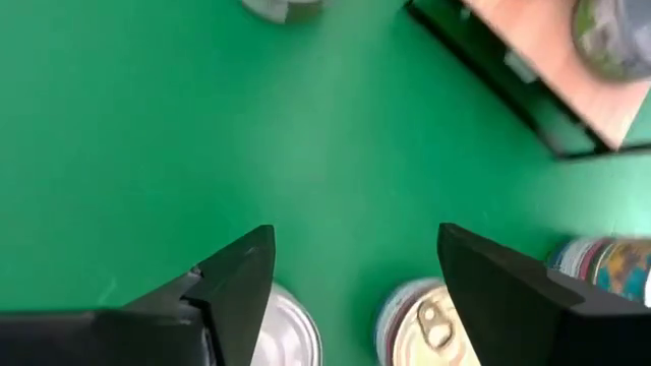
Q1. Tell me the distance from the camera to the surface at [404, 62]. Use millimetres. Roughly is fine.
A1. I'd estimate 262 millimetres.

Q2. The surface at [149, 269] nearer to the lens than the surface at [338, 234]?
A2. Yes

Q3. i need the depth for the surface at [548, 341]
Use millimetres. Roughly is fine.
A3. Maybe 61 millimetres.

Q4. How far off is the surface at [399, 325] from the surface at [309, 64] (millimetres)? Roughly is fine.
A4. Best guess: 186 millimetres.

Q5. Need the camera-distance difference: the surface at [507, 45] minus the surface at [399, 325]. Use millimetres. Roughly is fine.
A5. By about 39 millimetres.

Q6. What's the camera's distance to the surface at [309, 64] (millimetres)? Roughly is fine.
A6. Looks like 241 millimetres.

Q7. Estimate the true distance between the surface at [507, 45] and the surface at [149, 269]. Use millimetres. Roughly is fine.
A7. 287 millimetres or so.

